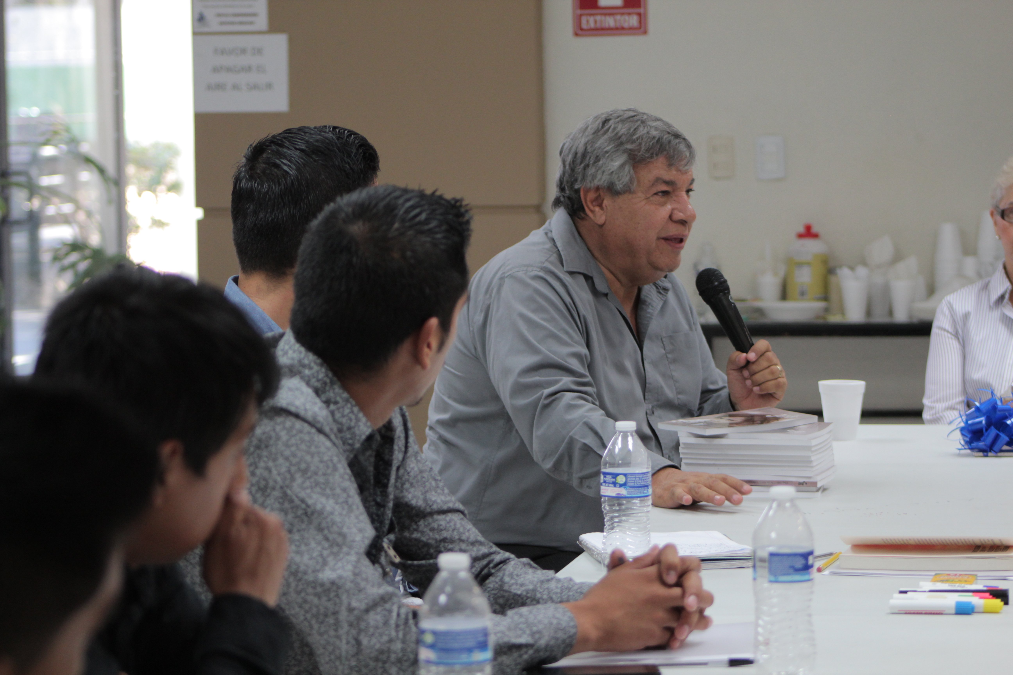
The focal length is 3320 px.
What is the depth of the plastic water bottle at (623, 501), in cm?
618.6
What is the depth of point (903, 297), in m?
9.518
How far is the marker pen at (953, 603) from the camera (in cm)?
482.6
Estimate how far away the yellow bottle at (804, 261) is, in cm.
958.7
